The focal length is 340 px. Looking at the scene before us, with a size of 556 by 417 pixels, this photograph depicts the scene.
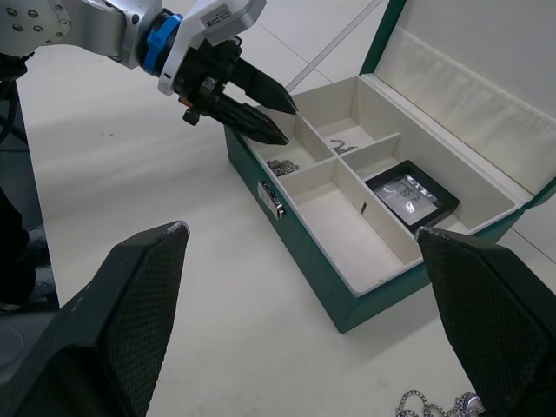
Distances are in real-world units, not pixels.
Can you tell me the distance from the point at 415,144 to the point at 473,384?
28.7 cm

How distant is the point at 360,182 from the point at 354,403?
0.177 m

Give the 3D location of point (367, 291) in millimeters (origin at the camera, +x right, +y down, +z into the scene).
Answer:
(60, 55, 223)

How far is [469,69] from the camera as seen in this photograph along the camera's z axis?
0.294 meters

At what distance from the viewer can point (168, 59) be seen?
26.1 cm

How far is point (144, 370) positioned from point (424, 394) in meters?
0.233

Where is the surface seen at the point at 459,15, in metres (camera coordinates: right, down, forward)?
(0.161, -0.170, 0.293)

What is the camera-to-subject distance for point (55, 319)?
59mm

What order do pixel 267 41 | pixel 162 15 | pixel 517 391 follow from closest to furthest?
pixel 517 391 → pixel 162 15 → pixel 267 41

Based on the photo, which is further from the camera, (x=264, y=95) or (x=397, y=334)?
(x=264, y=95)

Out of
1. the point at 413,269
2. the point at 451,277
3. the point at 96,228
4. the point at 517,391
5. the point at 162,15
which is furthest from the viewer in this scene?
the point at 96,228

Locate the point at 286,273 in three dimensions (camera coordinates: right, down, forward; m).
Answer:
(0.009, 0.056, 0.292)

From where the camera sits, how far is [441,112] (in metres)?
0.322

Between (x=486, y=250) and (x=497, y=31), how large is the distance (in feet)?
0.922

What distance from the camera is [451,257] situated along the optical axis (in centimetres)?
8.6

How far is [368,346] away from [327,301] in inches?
1.77

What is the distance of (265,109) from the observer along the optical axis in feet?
1.131

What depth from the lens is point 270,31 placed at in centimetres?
56.1

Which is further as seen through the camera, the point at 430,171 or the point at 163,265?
the point at 430,171

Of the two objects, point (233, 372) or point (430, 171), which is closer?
point (233, 372)

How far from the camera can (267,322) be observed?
265 millimetres

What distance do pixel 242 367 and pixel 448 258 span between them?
19.9 centimetres

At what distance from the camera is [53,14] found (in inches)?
9.93
